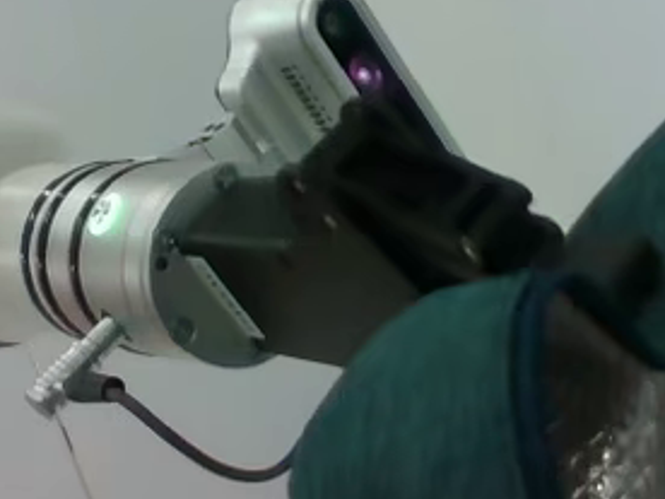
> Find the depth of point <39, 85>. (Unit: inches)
The depth is 54.7 inches.
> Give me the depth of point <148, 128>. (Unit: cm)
Maybe 141.2 centimetres.
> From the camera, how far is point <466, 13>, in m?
Roughly 1.043 metres from the viewpoint.
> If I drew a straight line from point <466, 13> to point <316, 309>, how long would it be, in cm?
roughly 71.5 centimetres
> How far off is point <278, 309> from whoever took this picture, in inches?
That's 14.7 inches.
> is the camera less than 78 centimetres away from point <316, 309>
yes
